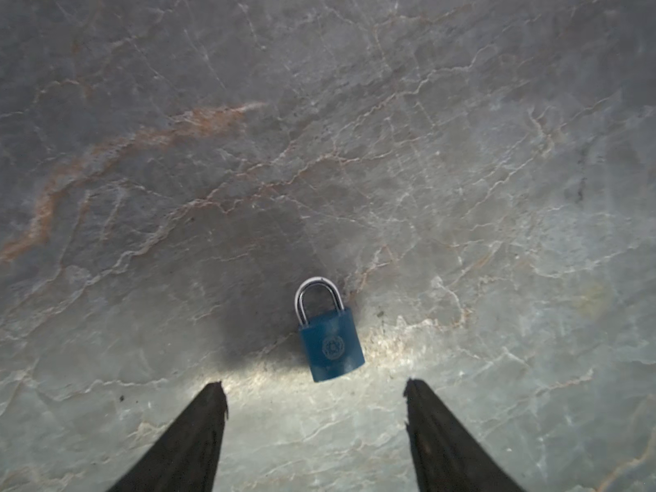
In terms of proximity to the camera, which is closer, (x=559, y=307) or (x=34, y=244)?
(x=34, y=244)

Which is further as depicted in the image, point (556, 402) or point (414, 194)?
point (556, 402)

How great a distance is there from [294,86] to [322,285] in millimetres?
83

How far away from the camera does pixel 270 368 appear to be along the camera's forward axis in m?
0.128

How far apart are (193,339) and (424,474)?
99 millimetres

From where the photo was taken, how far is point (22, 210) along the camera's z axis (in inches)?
4.12

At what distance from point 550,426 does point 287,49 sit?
0.220m

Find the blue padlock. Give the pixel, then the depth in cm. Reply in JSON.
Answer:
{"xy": [332, 345], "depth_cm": 12.0}

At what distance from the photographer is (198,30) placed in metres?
0.110

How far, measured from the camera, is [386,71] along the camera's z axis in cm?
12.5

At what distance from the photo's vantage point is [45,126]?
103mm

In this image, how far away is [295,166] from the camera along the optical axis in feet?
0.399

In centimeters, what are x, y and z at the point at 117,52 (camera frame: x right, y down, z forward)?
(-8.6, -7.3, 10.5)

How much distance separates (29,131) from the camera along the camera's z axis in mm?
103

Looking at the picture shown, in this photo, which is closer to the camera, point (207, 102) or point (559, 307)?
point (207, 102)

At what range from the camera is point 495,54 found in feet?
0.435

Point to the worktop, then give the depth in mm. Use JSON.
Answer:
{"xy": [465, 169], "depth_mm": 135}

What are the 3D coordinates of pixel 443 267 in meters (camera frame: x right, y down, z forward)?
(0.055, 0.009, 0.138)

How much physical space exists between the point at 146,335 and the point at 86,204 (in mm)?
58
